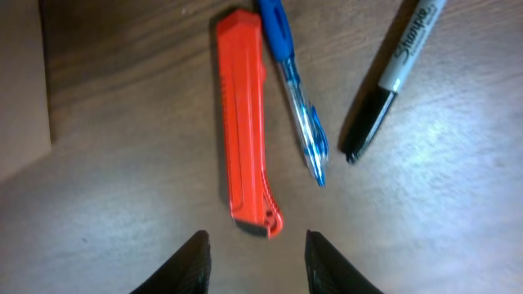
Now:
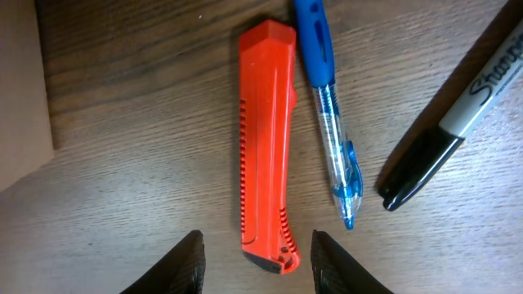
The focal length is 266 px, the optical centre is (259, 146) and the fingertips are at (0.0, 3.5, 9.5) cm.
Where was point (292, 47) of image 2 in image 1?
[259, 30]
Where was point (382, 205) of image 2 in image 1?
[346, 162]
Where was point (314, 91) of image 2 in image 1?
[279, 64]
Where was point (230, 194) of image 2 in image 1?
[217, 170]
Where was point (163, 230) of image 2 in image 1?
[156, 215]
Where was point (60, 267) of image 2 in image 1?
[53, 270]
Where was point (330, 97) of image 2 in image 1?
[292, 68]
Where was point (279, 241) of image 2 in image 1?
[264, 205]
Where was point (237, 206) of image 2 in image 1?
[223, 180]
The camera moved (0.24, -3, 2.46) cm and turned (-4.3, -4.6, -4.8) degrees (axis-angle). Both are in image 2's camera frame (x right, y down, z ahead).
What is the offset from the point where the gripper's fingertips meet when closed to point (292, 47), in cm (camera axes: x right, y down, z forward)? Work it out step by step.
In image 1: (259, 30)
Lens distortion: small
With the camera's turn undone = (259, 30) rotated by (4.3, 4.6, 4.8) degrees = (292, 6)
Shift in y = 6 − 47 = -41 px
Pixels from centre = 6 − 146 = -140 px
Depth = (focal length × move down − pixels from centre × move ahead) / shift = (266 × (-3) − (-140) × 2.46) / (-41) = (-798 − (-344.4)) / (-41) = -453.6 / (-41) = 11.1 cm
Right of the camera = (x − centre x) × depth / focal length = (292 − 259) × 11.1 / 266 = 1.4 cm
Down from the camera = (y − centre y) × depth / focal length = (47 − 146) × 11.1 / 266 = -4.1 cm
From the fingertips = (right, down, depth) − fingertips = (1.4, -4.1, 11.1) − (0.0, 3.5, 9.5) = (1.4, -7.6, 1.6) cm
Between the fingers? no
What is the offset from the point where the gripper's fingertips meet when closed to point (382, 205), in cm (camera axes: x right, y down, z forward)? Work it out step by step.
In image 1: (346, 162)
Lens distortion: small
With the camera's turn undone = (346, 162) rotated by (4.3, 4.6, 4.8) degrees = (369, 151)
Shift in y = 151 − 205 = -54 px
Pixels from centre = 151 − 146 = 5 px
Depth = (focal length × move down − pixels from centre × move ahead) / shift = (266 × (-3) − 5 × 2.46) / (-54) = (-798 − 12.3) / (-54) = -810.3 / (-54) = 15.0 cm
Right of the camera = (x − centre x) × depth / focal length = (382 − 259) × 15.0 / 266 = 6.9 cm
Down from the camera = (y − centre y) × depth / focal length = (205 − 146) × 15.0 / 266 = 3.3 cm
From the fingertips = (right, down, depth) − fingertips = (6.9, 3.3, 15.0) − (0.0, 3.5, 9.5) = (6.9, -0.2, 5.5) cm
Between the fingers? no
